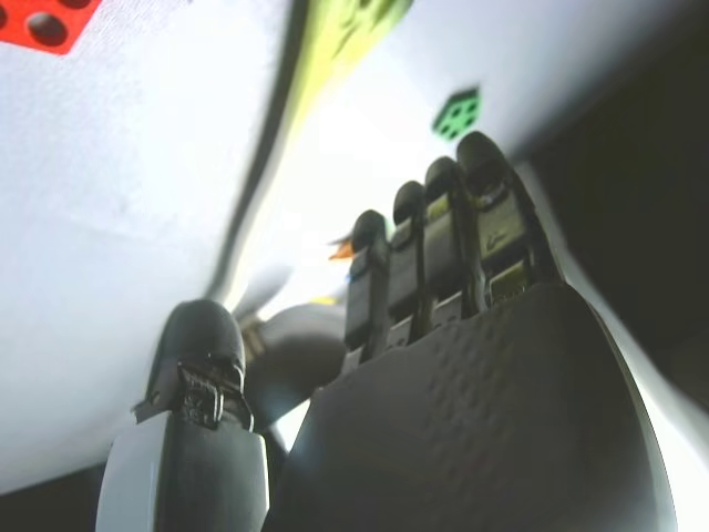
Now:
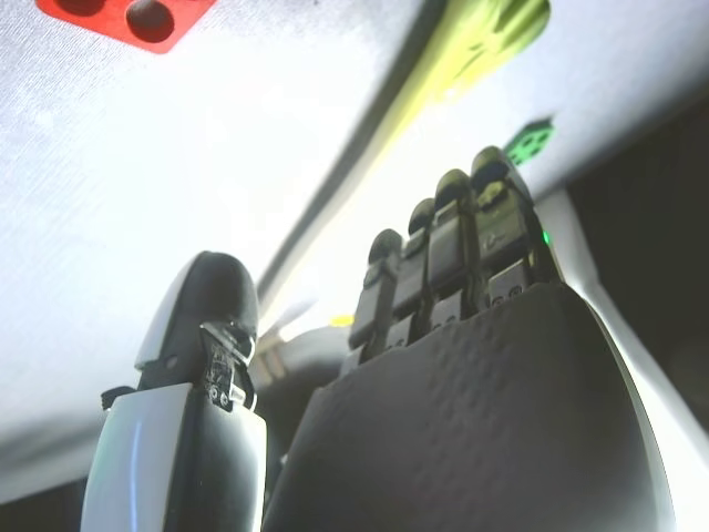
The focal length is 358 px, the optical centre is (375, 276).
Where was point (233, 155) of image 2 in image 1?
[154, 138]
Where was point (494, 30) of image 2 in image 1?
[360, 6]
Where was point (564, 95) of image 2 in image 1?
[481, 64]
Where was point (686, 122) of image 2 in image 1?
[638, 83]
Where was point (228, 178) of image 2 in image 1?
[156, 159]
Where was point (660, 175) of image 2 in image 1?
[617, 137]
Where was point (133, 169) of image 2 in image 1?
[67, 154]
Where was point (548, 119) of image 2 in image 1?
[475, 88]
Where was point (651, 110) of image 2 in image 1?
[594, 73]
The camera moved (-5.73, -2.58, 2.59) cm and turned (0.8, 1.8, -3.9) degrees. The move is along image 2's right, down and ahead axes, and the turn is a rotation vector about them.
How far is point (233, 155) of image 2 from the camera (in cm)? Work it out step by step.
Match in image 1: (154, 138)
Lens distortion: small
Corrected for the turn = (154, 138) rotated by (-0.8, -1.8, 3.9) degrees = (149, 126)
Shift in x = 149 - 233 = -84 px
Pixels from centre = 149 - 375 = -226 px
Depth = (focal length * move right - pixels from centre * move ahead) / shift = (358 * (-5.73) - (-226) * 2.59) / (-84) = (-2051.34 - (-585.34)) / (-84) = -1466 / (-84) = 17.5 cm
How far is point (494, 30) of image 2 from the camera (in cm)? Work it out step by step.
Match in image 1: (360, 6)
Lens distortion: small
Corrected for the turn = (360, 6) rotated by (-0.8, -1.8, 3.9) degrees = (367, 13)
Shift in x = 367 - 494 = -127 px
Pixels from centre = 367 - 375 = -8 px
Depth = (focal length * move right - pixels from centre * move ahead) / shift = (358 * (-5.73) - (-8) * 2.59) / (-127) = (-2051.34 - (-20.72)) / (-127) = -2030.62 / (-127) = 16.0 cm
